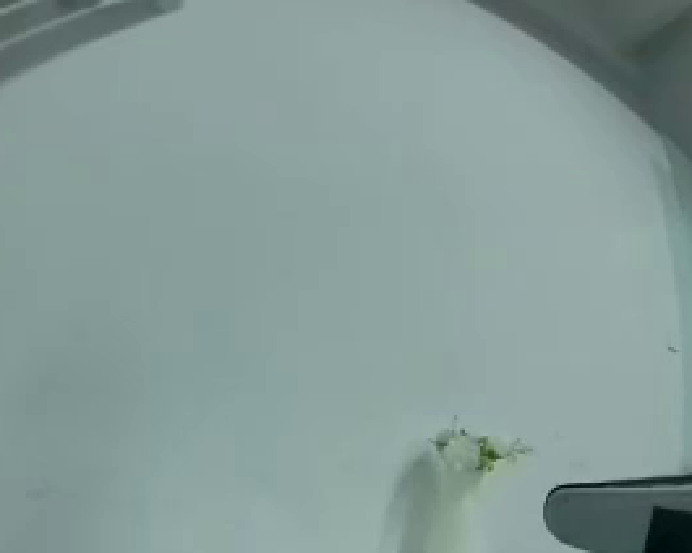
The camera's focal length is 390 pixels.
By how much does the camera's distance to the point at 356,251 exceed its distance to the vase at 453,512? 19.9cm
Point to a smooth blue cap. No smooth blue cap in view
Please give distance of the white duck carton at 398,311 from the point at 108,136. Not visible
